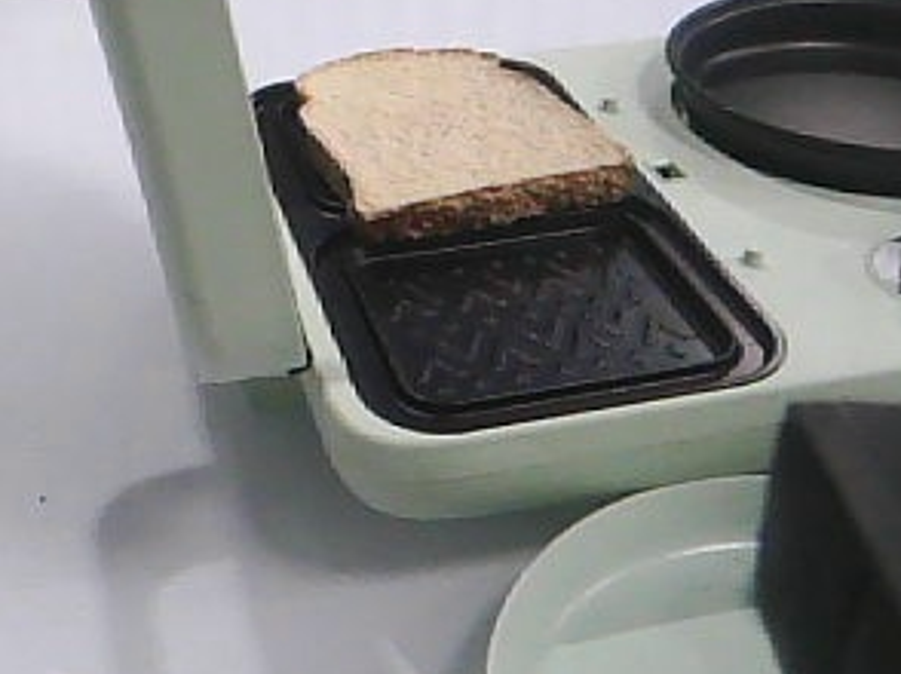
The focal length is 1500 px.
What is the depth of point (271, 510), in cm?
49.0
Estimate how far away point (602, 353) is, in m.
0.471
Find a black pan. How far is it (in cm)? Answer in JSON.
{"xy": [853, 90], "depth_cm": 64.1}
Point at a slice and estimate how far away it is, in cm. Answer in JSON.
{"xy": [439, 139], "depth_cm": 56.7}
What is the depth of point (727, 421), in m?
0.451
